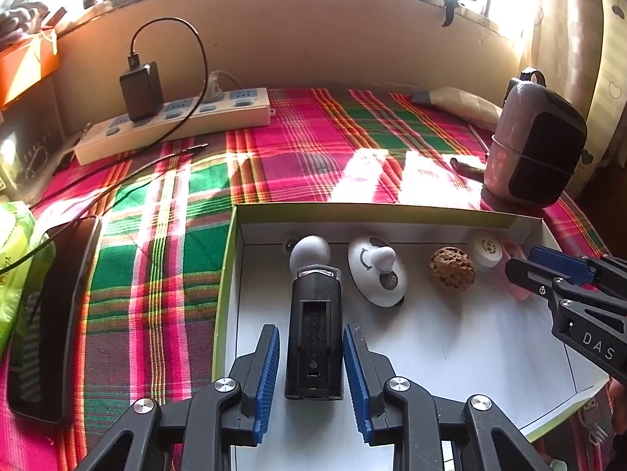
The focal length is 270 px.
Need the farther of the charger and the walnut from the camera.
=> charger
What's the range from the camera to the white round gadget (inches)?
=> 6
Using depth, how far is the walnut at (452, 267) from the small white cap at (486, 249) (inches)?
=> 2
